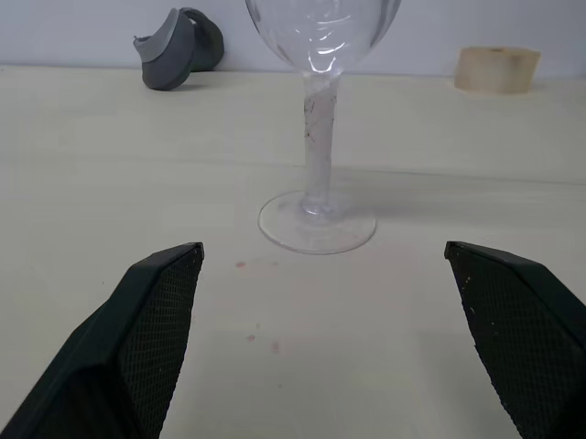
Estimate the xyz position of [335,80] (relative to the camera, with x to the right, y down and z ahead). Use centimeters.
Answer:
(2.3, -6.8, 17.5)

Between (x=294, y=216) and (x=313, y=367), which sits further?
(x=294, y=216)

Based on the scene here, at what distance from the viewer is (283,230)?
0.219 m

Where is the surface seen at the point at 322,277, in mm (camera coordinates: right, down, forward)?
(17, 30, 186)

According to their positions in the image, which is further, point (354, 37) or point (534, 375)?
point (354, 37)

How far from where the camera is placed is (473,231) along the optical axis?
0.718ft

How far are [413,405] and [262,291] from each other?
0.086 meters

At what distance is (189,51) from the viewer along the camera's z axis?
0.494m

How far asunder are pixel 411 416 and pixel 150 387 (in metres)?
0.082

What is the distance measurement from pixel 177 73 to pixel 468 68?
16.01 inches

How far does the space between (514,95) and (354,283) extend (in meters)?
0.486

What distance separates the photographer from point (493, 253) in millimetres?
85

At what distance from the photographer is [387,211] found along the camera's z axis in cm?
23.9

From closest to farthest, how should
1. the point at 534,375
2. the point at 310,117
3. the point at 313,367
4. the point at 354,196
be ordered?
1. the point at 534,375
2. the point at 313,367
3. the point at 310,117
4. the point at 354,196

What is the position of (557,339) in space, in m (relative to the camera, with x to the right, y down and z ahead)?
(0.047, 0.021, 0.062)

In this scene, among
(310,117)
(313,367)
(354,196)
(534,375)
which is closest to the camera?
(534,375)

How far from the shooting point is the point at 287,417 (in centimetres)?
11.3

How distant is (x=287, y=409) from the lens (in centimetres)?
11.6

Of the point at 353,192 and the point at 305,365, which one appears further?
the point at 353,192

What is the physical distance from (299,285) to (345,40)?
117mm

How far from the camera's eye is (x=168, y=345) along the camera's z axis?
0.074 m

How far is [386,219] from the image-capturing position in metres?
0.232
